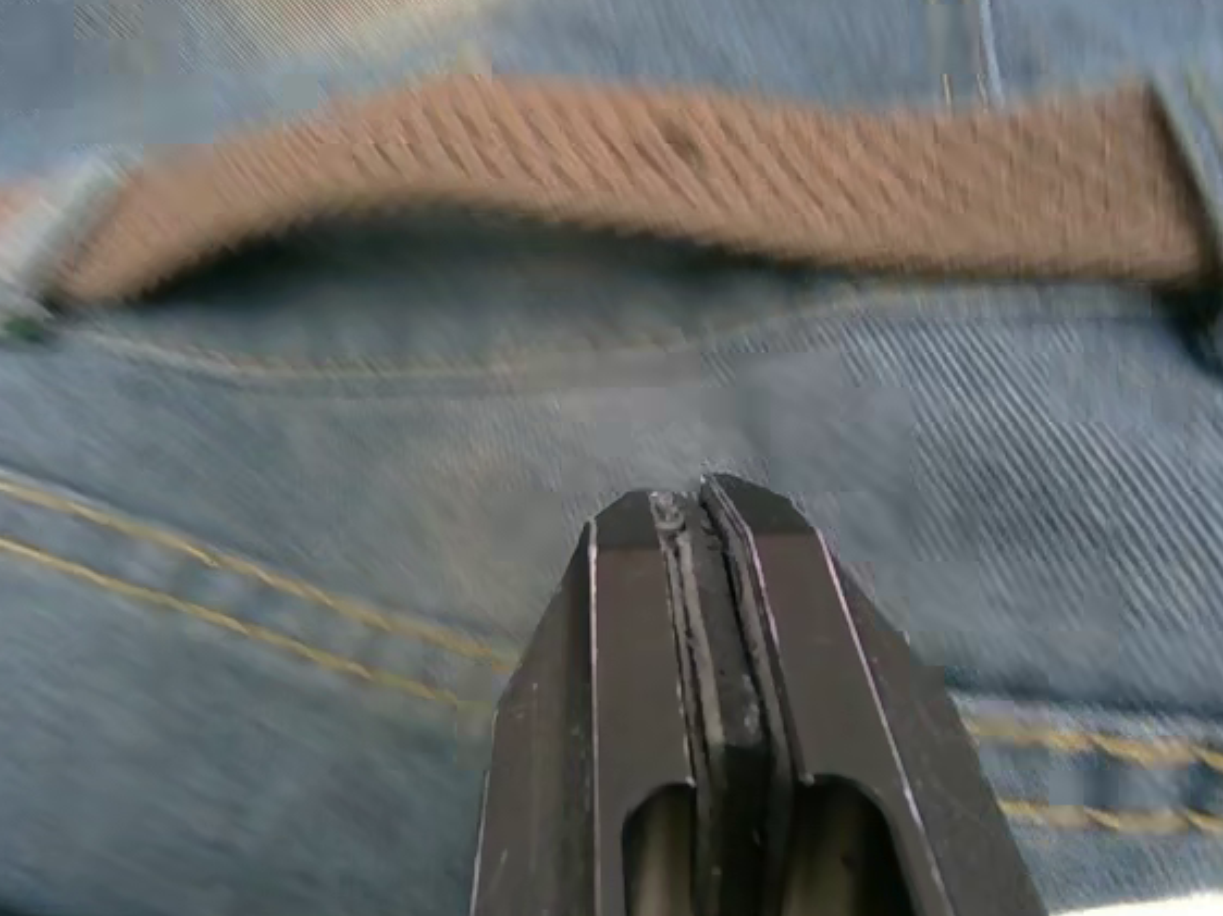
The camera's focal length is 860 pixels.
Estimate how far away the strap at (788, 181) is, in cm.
10.8
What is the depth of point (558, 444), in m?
0.107
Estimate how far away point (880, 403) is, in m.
0.097
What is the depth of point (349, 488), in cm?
10.9
